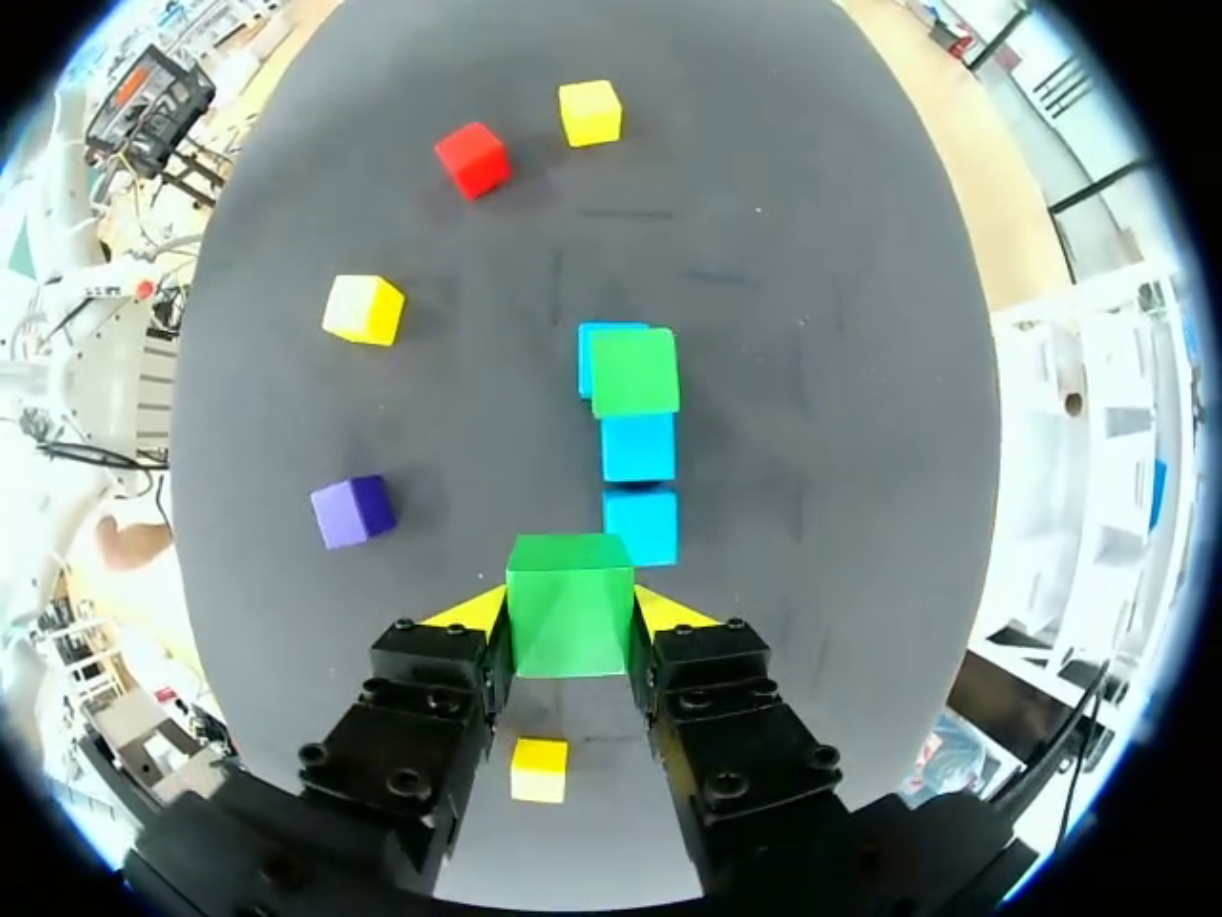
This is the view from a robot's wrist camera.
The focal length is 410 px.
The blue cube seen at [642, 516] is approximately 3.0 centimeters in width.
Of the green cube seen at [566, 581] and the blue cube seen at [642, 516], the lower depth value goes to the green cube.
